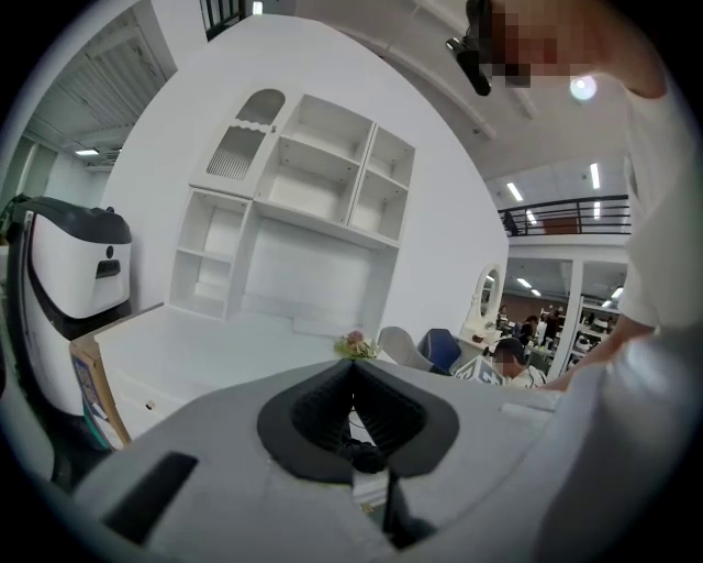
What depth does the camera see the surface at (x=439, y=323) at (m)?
About 1.35 m.
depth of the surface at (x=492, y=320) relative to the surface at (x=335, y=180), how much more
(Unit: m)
About 0.86 m.
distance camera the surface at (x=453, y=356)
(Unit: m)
About 1.28 m.
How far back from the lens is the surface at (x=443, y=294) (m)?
About 1.33 m.
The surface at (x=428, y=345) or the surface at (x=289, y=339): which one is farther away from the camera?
The surface at (x=428, y=345).
